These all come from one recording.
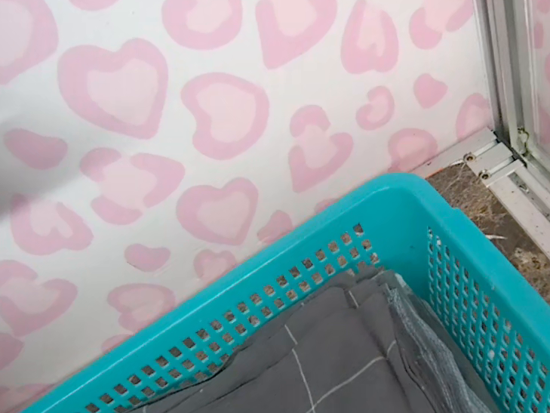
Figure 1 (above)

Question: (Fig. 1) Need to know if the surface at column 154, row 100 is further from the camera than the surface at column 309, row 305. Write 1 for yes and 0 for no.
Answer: 1

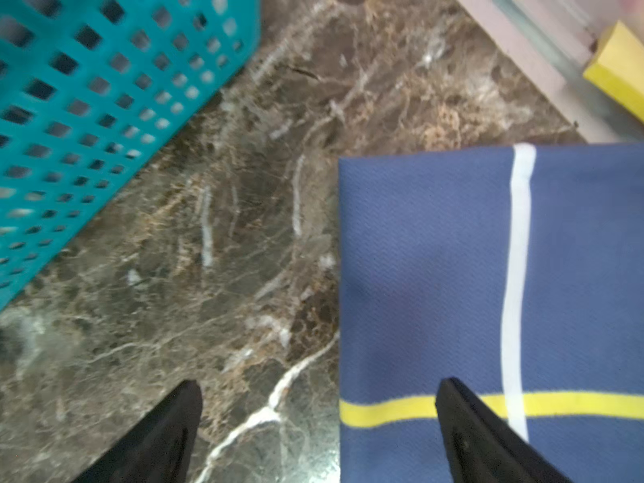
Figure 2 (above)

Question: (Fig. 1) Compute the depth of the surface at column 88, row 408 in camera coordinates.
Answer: 36.9 centimeters.

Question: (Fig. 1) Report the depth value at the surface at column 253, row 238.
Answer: 51.9 centimeters.

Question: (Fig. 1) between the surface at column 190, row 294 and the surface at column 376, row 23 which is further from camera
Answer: The surface at column 190, row 294.

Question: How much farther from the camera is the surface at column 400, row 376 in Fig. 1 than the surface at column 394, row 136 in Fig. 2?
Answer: 12.5 centimeters.

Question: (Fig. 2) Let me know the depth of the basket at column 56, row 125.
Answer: 9.6 centimeters.

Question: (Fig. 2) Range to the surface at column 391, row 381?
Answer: 12.1 centimeters.

